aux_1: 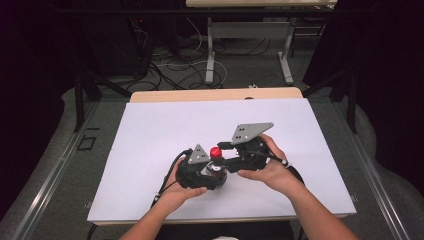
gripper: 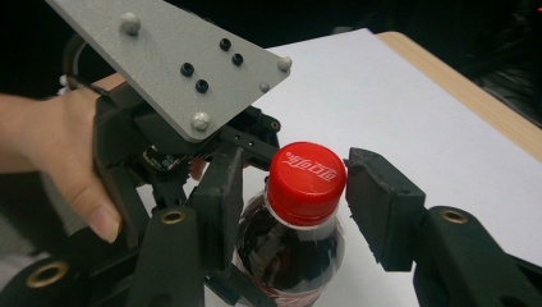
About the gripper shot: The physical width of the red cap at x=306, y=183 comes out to 1.1in.
